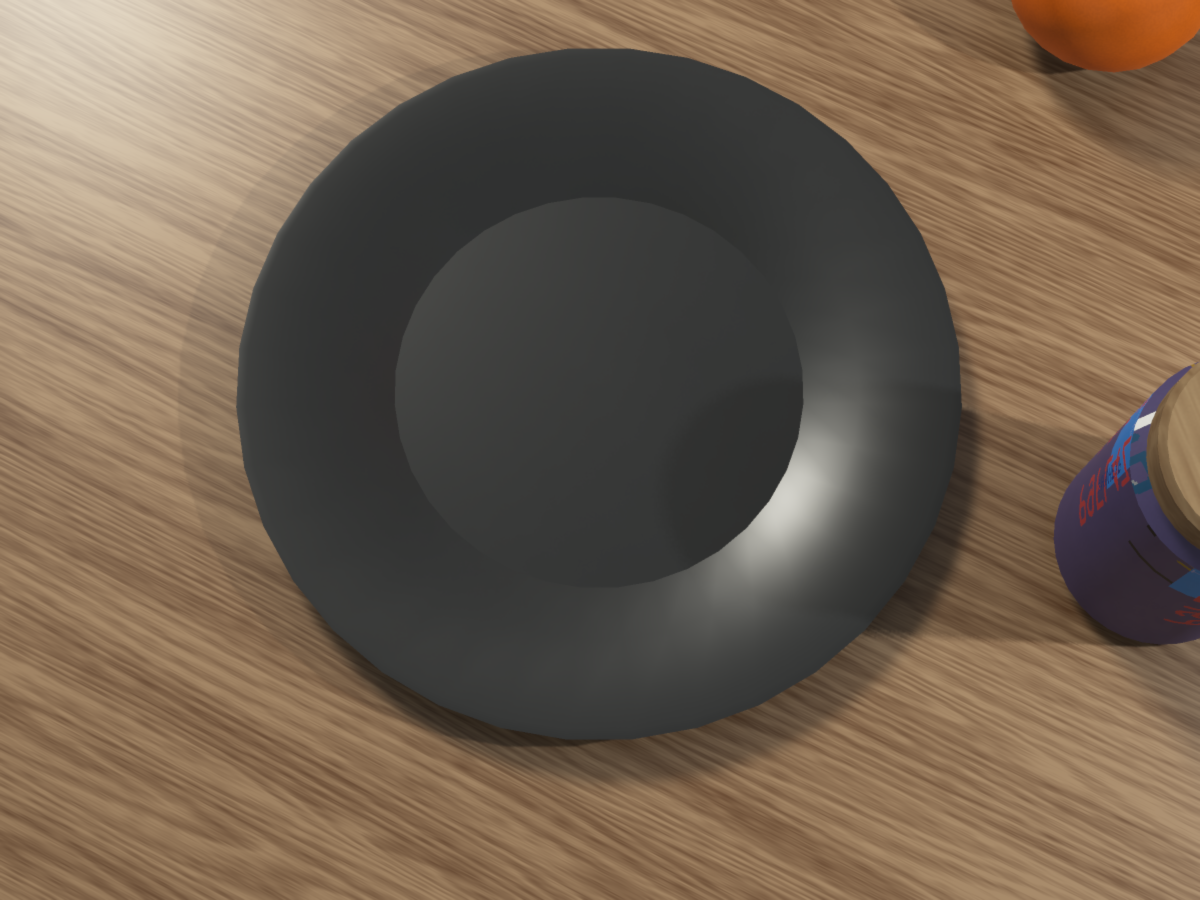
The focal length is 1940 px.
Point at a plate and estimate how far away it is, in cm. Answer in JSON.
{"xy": [599, 393], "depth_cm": 62.5}
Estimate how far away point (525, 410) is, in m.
0.624
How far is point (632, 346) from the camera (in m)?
0.629
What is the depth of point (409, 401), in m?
0.625
